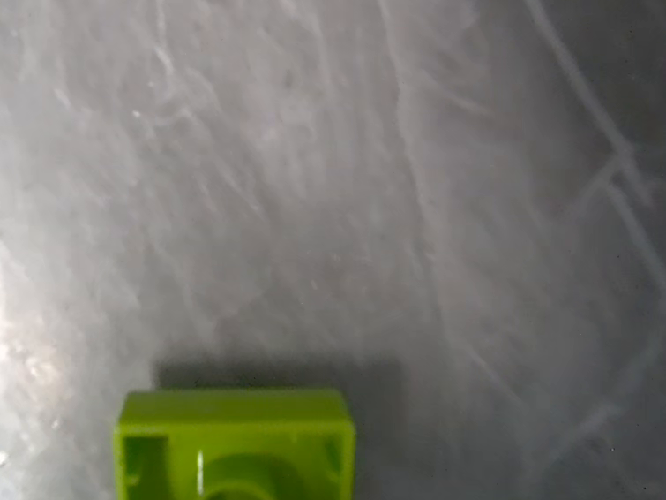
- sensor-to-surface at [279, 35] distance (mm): 81
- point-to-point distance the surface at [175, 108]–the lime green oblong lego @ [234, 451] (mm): 45
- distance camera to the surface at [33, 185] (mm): 79
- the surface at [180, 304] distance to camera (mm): 87
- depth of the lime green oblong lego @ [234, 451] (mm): 81
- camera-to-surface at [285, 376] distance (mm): 93
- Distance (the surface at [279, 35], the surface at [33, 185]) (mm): 40
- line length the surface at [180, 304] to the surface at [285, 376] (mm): 19
